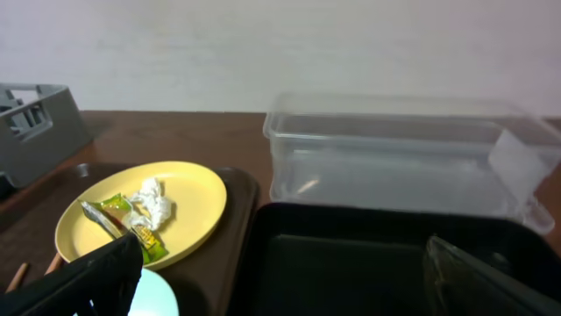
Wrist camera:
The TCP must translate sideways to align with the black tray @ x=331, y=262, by 5.4 cm right.
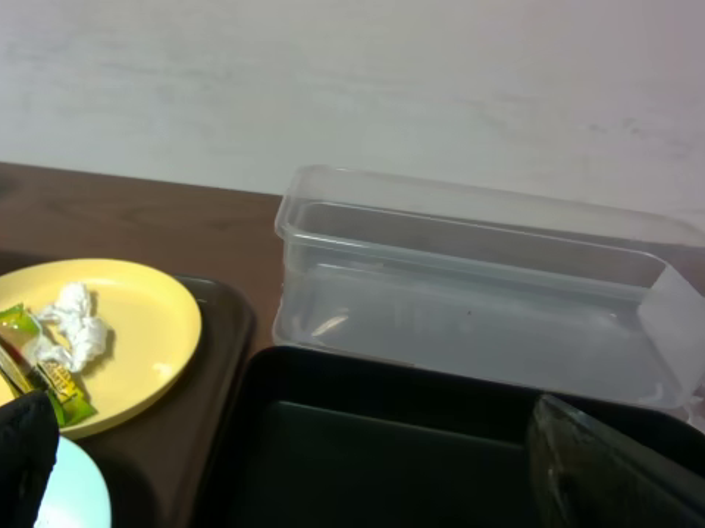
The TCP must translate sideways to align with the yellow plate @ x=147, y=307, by 11.2 cm left.
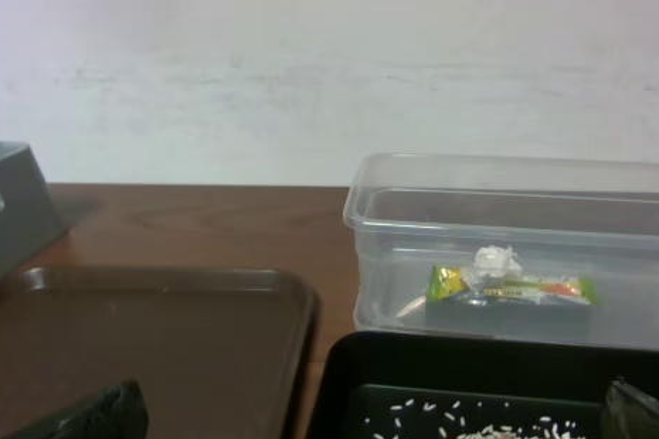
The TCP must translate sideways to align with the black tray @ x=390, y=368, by 1.6 cm right.
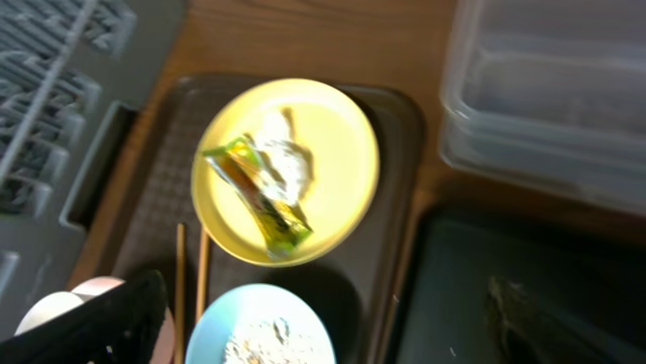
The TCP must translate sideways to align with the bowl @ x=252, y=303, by 5.9 cm left.
